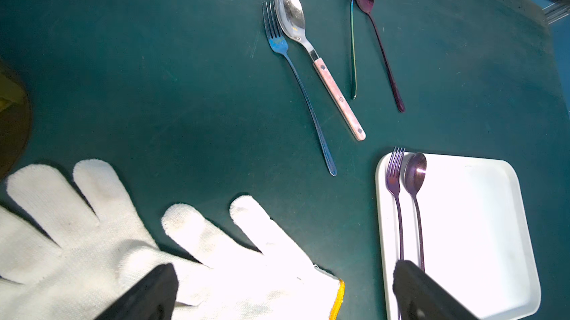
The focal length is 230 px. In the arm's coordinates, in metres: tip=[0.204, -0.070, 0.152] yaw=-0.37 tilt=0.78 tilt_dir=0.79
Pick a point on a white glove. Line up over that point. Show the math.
White glove: at (246, 284)
Where the gripper would land: (233, 221)
Gap right in the picture ≈ 0.013 m
Gap up in the picture ≈ -0.054 m
Picture right, in the arm's axes = (cos(yaw), sin(yaw)) = (cos(-0.37), sin(-0.37)) = (0.932, -0.362)
Picture up, in the arm's axes = (-sin(yaw), cos(yaw)) = (0.362, 0.932)
Move = gap right · picture right + gap up · picture up = 0.013 · (0.932, -0.362) + (-0.054) · (0.362, 0.932) = (-0.007, -0.055) m
New position = tip + move = (0.204, -0.070) + (-0.007, -0.055) = (0.197, -0.125) m
Distance to move = √((-0.007)² + (-0.055)²) = 0.055 m
Lined up to begin with (within 0.02 m)? 0.055 ≥ 0.02, so no
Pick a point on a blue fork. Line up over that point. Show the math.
Blue fork: at (272, 27)
Where the gripper would land: (233, 221)
Gap right in the picture ≈ 0.039 m
Gap up in the picture ≈ 0.215 m
Picture right, in the arm's axes = (cos(yaw), sin(yaw)) = (cos(-0.37), sin(-0.37)) = (0.932, -0.362)
Picture up, in the arm's axes = (-sin(yaw), cos(yaw)) = (0.362, 0.932)
Move = gap right · picture right + gap up · picture up = 0.039 · (0.932, -0.362) + 0.215 · (0.362, 0.932) = (0.114, 0.186) m
New position = tip + move = (0.204, -0.070) + (0.114, 0.186) = (0.318, 0.116) m
Distance to move = √(0.114² + 0.186²) = 0.218 m
Lined up to begin with (within 0.02 m)? 0.218 ≥ 0.02, so no
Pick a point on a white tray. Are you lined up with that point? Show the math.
White tray: at (478, 254)
Where the gripper would land: (233, 221)
Gap right in the picture ≈ 0.365 m
Gap up in the picture ≈ -0.062 m
Picture right, in the arm's axes = (cos(yaw), sin(yaw)) = (cos(-0.37), sin(-0.37)) = (0.932, -0.362)
Picture up, in the arm's axes = (-sin(yaw), cos(yaw)) = (0.362, 0.932)
Move = gap right · picture right + gap up · picture up = 0.365 · (0.932, -0.362) + (-0.062) · (0.362, 0.932) = (0.318, -0.190) m
New position = tip + move = (0.204, -0.070) + (0.318, -0.190) = (0.522, -0.260) m
Distance to move = √(0.318² + (-0.190)²) = 0.370 m
Lined up (within 0.02 m)? 0.370 ≥ 0.02, so no
